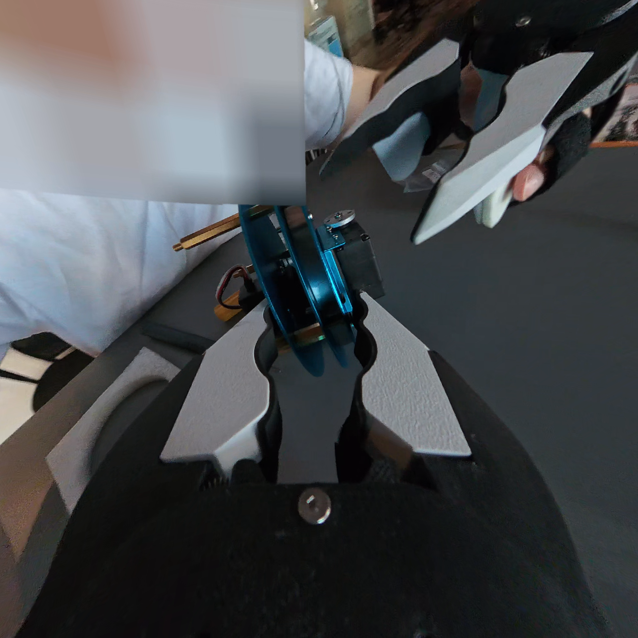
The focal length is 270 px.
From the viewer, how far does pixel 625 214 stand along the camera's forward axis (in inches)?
7.39

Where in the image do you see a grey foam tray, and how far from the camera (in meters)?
[113, 396], 0.246 meters

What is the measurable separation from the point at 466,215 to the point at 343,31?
4057 mm

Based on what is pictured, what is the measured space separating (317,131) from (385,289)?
0.959 feet

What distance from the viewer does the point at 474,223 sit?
0.231 metres

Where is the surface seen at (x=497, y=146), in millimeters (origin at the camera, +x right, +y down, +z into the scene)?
(76, -73, 113)

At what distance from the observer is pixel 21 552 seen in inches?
7.83

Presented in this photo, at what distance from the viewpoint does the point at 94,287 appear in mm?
279

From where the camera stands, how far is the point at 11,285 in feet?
0.761

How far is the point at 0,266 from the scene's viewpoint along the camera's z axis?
223mm

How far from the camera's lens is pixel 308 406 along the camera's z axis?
0.188 metres

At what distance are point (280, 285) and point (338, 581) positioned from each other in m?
0.103

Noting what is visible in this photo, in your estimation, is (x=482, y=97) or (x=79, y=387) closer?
(x=482, y=97)

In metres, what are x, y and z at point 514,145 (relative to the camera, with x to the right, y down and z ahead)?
(0.082, -0.073, 0.112)

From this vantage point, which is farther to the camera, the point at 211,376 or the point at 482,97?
the point at 482,97

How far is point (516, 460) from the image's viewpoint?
61 mm

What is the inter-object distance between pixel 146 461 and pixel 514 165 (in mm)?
168

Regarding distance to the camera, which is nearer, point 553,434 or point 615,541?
point 615,541
